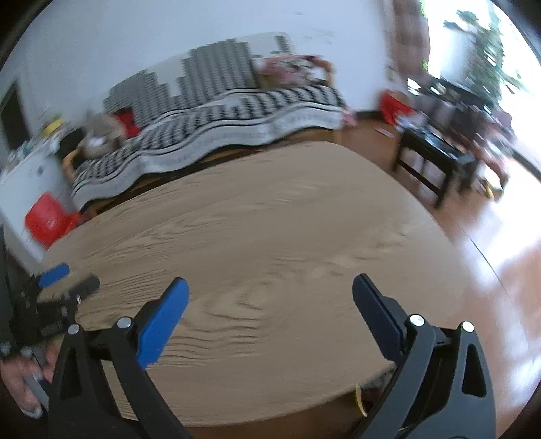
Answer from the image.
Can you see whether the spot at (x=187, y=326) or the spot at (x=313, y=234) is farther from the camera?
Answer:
spot at (x=313, y=234)
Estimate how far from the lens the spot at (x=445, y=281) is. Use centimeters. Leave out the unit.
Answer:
20.2
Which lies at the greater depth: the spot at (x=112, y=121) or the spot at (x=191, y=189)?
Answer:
spot at (x=112, y=121)
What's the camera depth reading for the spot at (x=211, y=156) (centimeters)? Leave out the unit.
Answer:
94.0
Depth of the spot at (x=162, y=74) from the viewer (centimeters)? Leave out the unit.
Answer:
103.6
